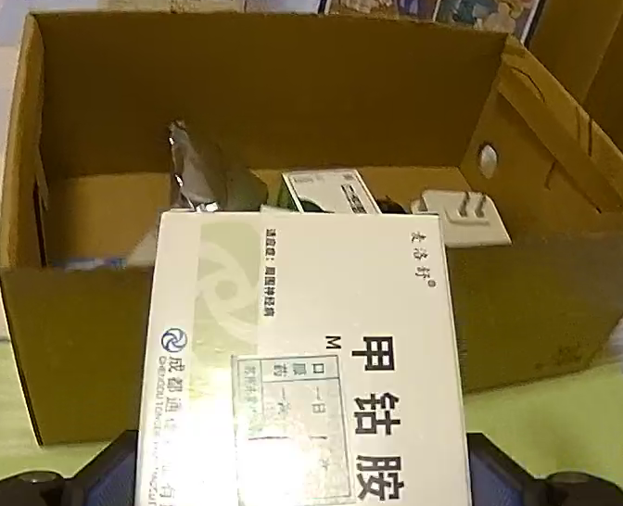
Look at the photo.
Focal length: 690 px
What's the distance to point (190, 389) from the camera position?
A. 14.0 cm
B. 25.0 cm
A. 14.0 cm
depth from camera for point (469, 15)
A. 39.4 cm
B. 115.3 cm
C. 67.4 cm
C. 67.4 cm
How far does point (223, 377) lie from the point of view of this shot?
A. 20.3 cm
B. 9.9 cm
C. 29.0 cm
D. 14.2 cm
D. 14.2 cm
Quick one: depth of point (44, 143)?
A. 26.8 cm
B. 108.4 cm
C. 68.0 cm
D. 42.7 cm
D. 42.7 cm
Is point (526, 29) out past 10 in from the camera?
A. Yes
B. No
A. Yes
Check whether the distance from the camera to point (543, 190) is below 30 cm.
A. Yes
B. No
B. No
